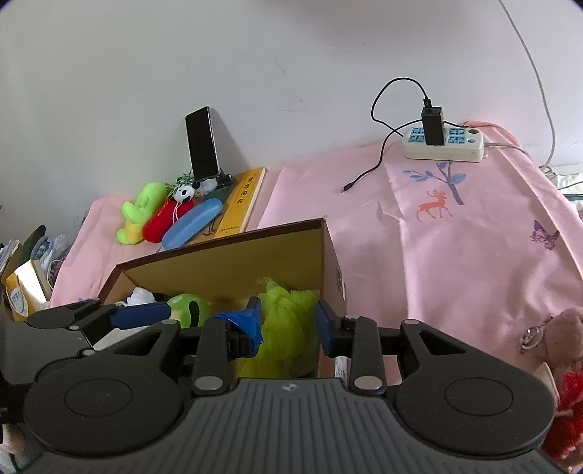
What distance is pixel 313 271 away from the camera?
0.309 metres

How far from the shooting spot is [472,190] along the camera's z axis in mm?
359

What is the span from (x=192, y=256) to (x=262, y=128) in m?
0.376

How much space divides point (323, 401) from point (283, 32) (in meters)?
0.576

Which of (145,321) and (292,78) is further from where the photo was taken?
(292,78)

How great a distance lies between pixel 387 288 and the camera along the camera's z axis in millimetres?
300

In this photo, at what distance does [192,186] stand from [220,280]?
337 millimetres

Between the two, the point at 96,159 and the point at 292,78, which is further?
the point at 96,159

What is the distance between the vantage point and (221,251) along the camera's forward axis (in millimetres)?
310

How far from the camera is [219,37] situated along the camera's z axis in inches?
17.07

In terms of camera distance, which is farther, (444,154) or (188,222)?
(188,222)

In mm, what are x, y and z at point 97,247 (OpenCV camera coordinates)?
(-549, 26, 628)

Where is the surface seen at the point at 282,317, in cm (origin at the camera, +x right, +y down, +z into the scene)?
(-0.8, 7.2, 24.1)

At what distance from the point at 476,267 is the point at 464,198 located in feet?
0.450

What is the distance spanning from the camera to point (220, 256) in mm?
315

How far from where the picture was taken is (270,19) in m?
0.405

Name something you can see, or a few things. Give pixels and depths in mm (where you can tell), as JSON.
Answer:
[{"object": "green plush", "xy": [140, 212], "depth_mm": 592}, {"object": "phone", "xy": [202, 142], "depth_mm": 558}, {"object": "yellow book", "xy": [242, 201], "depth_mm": 555}, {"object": "brown teddy", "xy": [565, 343]}, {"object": "small panda", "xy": [184, 193], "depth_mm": 591}, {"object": "blue case", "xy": [193, 226], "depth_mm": 512}]

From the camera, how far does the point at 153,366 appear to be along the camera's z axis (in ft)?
0.189
